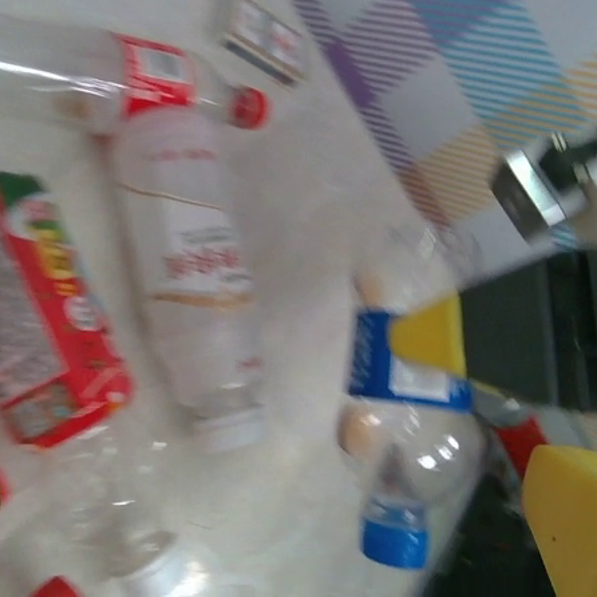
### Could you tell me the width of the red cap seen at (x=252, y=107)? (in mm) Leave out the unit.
29

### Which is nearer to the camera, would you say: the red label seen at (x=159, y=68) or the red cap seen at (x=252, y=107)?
red label

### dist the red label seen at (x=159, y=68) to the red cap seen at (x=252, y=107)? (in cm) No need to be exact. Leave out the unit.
9

